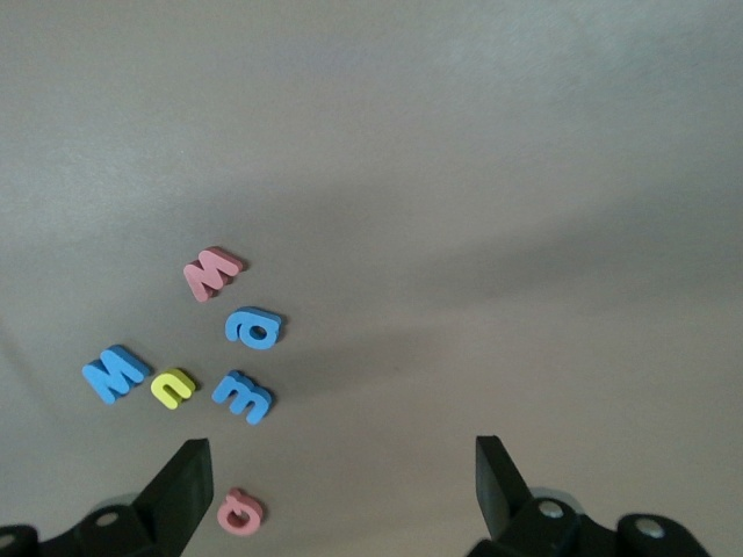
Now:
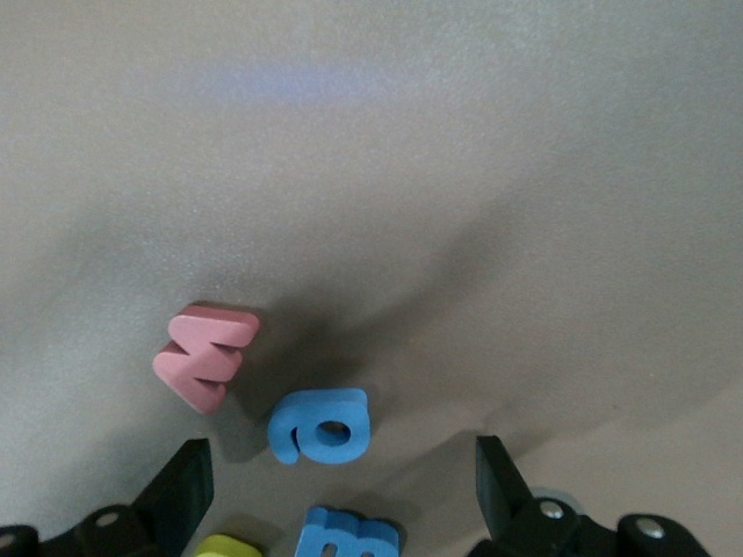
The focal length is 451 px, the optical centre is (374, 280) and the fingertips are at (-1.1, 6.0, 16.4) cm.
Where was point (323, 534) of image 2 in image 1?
[233, 383]
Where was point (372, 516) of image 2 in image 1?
[261, 385]
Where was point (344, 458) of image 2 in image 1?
[259, 347]
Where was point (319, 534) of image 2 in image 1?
[231, 383]
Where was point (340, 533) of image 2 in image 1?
[242, 386]
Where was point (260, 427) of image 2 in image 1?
[223, 317]
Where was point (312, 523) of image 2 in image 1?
[230, 376]
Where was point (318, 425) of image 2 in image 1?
[252, 326]
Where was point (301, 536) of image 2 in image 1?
[221, 381]
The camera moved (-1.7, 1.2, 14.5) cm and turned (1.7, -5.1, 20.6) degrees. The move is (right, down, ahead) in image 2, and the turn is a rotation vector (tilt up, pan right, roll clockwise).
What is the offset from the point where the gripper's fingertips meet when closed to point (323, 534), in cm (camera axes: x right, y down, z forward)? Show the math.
In image 1: (233, 383)
Lens distortion: small
Corrected for the turn = (233, 383) rotated by (-1.7, 5.1, -20.6) degrees = (321, 430)
Disparity in y = 430 - 534 = -104 px
Pixels from centre = 430 - 280 = 150 px
Depth = (focal length · move down - pixels from centre · move ahead) / disparity = (451 · 1.2 - 150 · 14.5) / (-104) = (541.2 - 2175) / (-104) = -1633.8 / (-104) = 15.7 cm
Right of the camera = (x - centre x) · depth / focal length = (323 - 374) · 15.7 / 451 = -1.8 cm
Down from the camera = (y - centre y) · depth / focal length = (534 - 280) · 15.7 / 451 = 8.8 cm
From the fingertips = (right, down, depth) - fingertips = (-1.8, 8.8, 15.7) - (-1.1, 6.0, 16.4) = (-0.7, 2.8, -0.7) cm
If I closed now, would that point be between the fingertips? no
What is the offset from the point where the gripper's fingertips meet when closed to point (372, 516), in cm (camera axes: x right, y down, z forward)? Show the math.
In image 1: (261, 385)
Lens distortion: small
Corrected for the turn = (261, 385) rotated by (-1.7, 5.1, -20.6) degrees = (347, 423)
Disparity in y = 423 - 516 = -93 px
Pixels from centre = 423 - 280 = 143 px
Depth = (focal length · move down - pixels from centre · move ahead) / disparity = (451 · 1.2 - 143 · 14.5) / (-93) = (541.2 - 2073.5) / (-93) = -1532.3 / (-93) = 16.5 cm
Right of the camera = (x - centre x) · depth / focal length = (372 - 374) · 16.5 / 451 = -0.1 cm
Down from the camera = (y - centre y) · depth / focal length = (516 - 280) · 16.5 / 451 = 8.6 cm
From the fingertips = (right, down, depth) - fingertips = (-0.1, 8.6, 16.5) - (-1.1, 6.0, 16.4) = (1.0, 2.6, 0.1) cm
If I closed now, would that point be between the fingertips? no
